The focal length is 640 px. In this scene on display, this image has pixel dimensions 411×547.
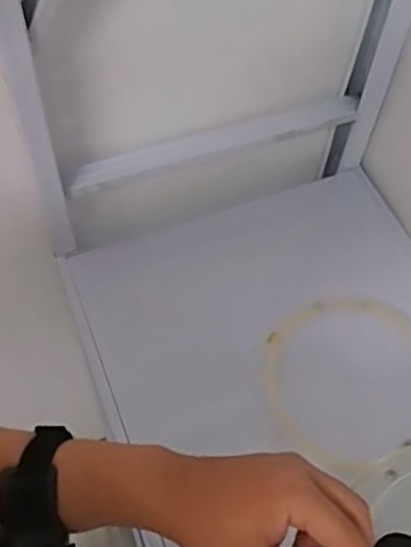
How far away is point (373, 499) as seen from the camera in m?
0.431

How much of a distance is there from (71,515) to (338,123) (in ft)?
1.781

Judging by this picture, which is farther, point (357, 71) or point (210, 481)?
point (357, 71)

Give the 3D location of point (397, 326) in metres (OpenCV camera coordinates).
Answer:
(0.218, 0.059, 0.733)

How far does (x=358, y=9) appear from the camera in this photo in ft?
2.168

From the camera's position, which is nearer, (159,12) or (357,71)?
(159,12)

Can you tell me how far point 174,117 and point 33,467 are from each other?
422mm

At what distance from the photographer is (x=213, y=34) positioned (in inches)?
25.09

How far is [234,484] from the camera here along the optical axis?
40.6cm

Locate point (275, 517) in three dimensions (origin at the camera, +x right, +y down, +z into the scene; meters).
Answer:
(0.041, 0.144, 0.389)

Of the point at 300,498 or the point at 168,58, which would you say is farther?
the point at 168,58

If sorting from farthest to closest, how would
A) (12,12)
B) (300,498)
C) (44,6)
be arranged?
(12,12) → (44,6) → (300,498)

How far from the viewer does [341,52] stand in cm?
70.6

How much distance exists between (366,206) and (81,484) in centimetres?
55.1

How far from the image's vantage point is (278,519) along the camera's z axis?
0.389 meters

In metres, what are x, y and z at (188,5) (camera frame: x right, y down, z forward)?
(-0.016, -0.252, 0.592)

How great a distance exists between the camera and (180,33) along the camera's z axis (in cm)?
61.8

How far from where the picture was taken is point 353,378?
0.762 m

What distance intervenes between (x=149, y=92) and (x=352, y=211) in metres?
0.320

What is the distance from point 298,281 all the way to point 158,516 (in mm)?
527

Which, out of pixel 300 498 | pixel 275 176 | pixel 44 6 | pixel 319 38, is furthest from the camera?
pixel 275 176

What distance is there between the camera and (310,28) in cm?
67.6

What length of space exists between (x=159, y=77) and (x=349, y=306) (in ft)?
1.083
